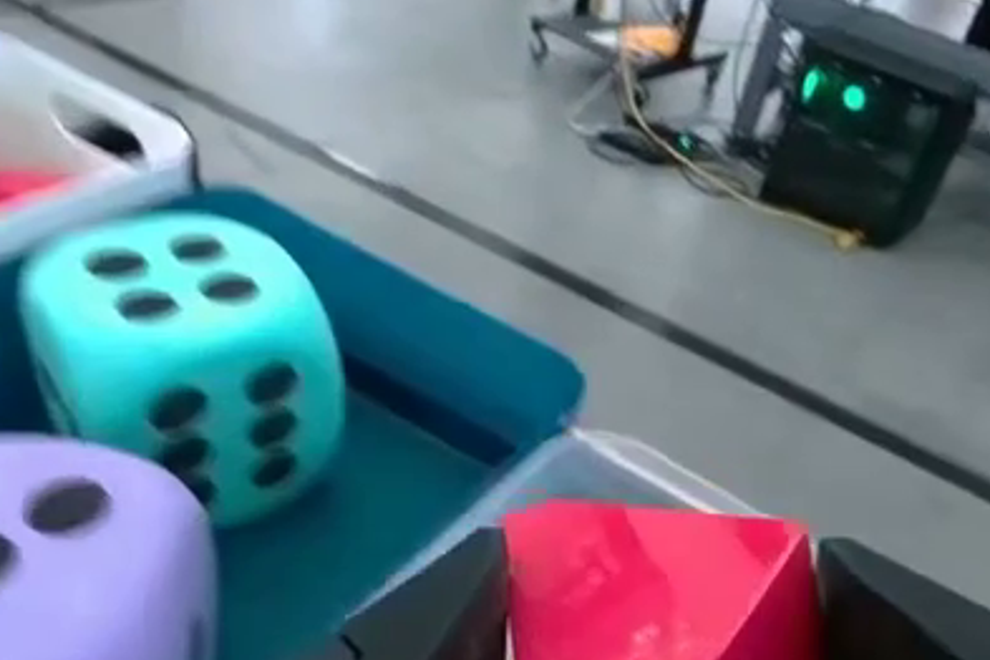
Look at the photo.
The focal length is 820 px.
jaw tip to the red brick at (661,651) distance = 0.023 m
